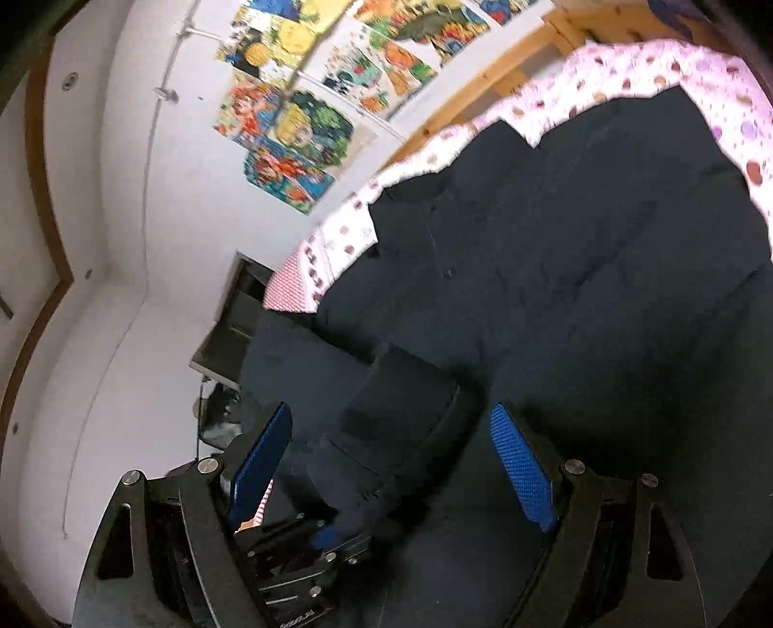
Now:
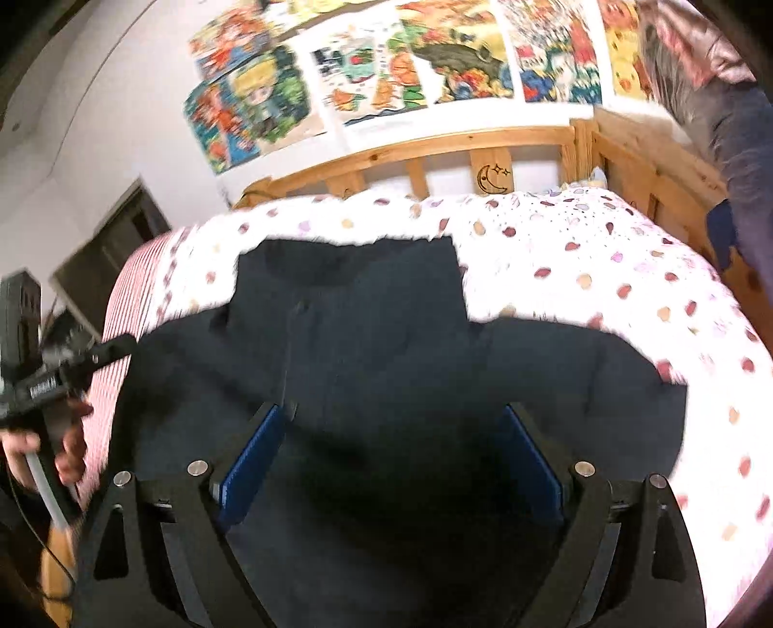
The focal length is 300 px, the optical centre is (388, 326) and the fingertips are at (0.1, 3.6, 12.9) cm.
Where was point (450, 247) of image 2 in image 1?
[505, 124]
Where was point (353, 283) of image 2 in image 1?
[454, 177]
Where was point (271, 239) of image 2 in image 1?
[388, 187]
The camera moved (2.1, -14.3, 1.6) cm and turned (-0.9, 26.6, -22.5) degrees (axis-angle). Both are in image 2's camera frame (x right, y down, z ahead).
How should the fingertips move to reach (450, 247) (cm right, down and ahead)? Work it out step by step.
Match in image 1: (505, 124)
Lens distortion: too large to triangulate
Depth ≈ 26.1 cm
Right of the camera ≈ 5.6 cm
Down from the camera ≈ -7.1 cm
Offset = (right, down, depth) - fingertips = (5.6, -7.1, 26.1) - (0.1, 3.6, 12.9) = (5.5, -10.7, 13.2) cm
Between the fingers? no
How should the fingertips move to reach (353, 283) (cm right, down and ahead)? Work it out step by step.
Match in image 1: (454, 177)
Lens distortion: too large to triangulate
Depth ≈ 28.1 cm
Right of the camera = (x - centre x) × depth / focal length = (353 - 388) × 28.1 / 300 = -3.3 cm
Down from the camera = (y - centre y) × depth / focal length = (283 - 326) × 28.1 / 300 = -4.0 cm
Offset = (right, down, depth) - fingertips = (-3.3, -4.0, 28.1) - (0.1, 3.6, 12.9) = (-3.4, -7.6, 15.2) cm
Between the fingers? no
